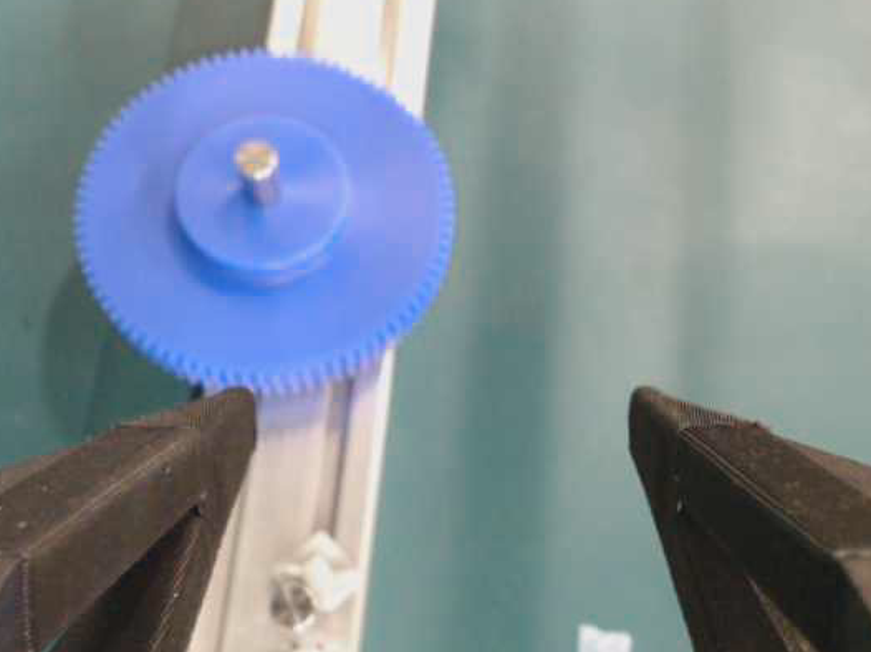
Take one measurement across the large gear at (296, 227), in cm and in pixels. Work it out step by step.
Physical span ≈ 12.5 cm
Opposite edges: (76, 200), (451, 246)
Apparent span = √((451 - 76)² + (246 - 200)²) = 378 px
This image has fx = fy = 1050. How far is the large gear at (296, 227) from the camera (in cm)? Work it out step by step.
Depth = focal length × physical span / apparent span = 1050 × 12.5 / 378 = 34.7 cm
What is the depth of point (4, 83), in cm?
41.9
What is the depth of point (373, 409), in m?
0.37
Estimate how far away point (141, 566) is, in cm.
13.6
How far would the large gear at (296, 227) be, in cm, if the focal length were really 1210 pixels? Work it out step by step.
Depth = focal length × physical span / apparent span = 1210 × 12.5 / 378 = 40.0 cm
